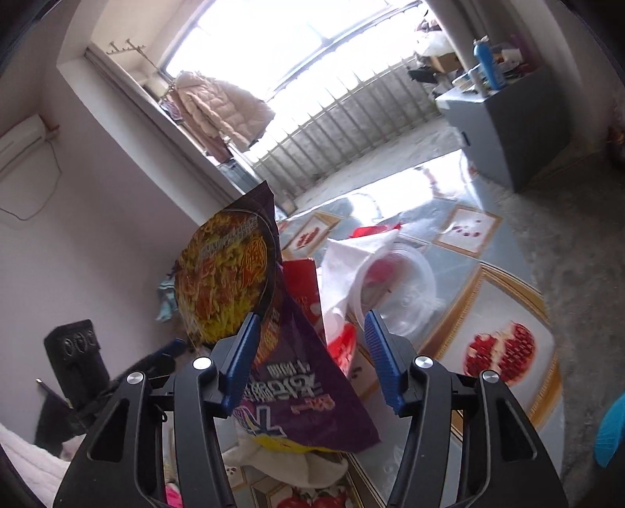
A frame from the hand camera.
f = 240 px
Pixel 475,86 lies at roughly 569 millimeters from the camera.
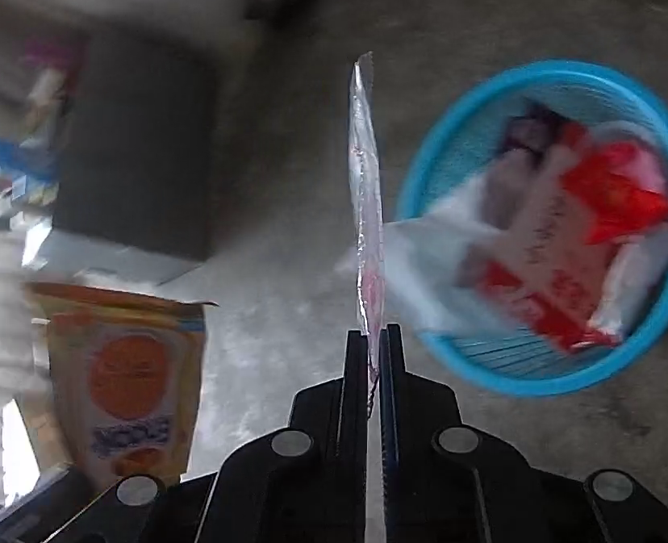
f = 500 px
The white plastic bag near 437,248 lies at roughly 371 millimeters from the camera.
